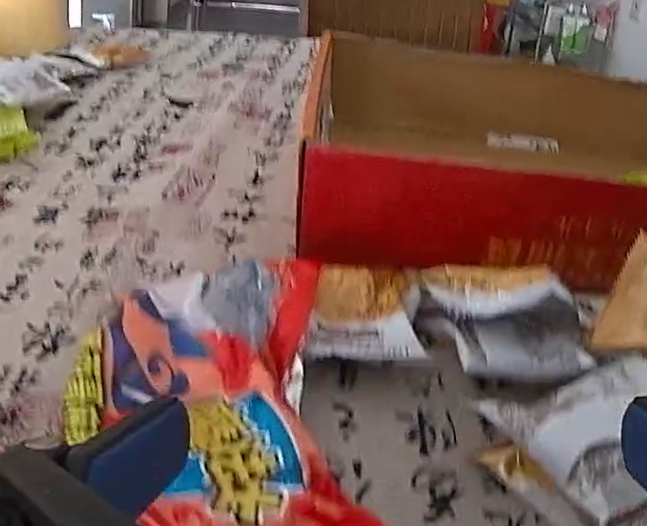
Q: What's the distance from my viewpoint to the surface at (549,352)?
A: 24 cm
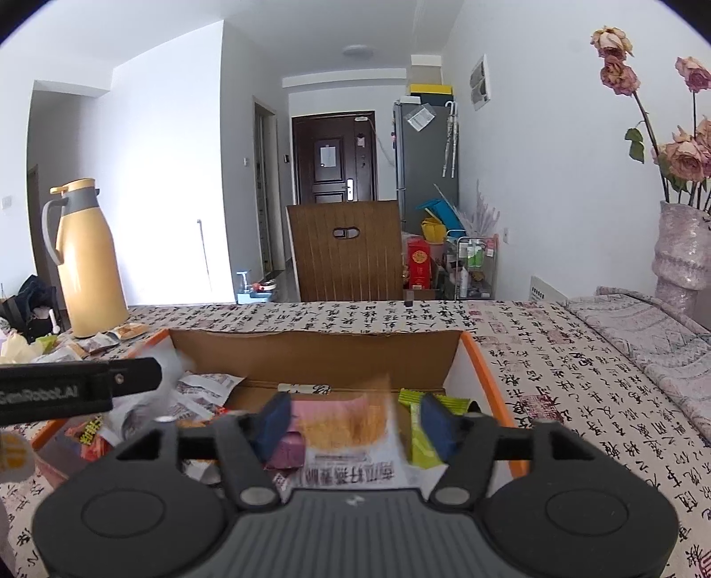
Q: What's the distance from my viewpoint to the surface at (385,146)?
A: 407 cm
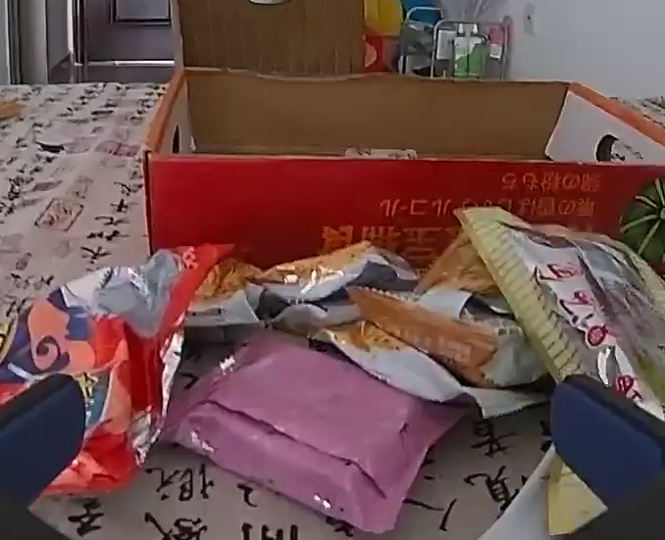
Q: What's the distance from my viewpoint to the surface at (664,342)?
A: 26 cm
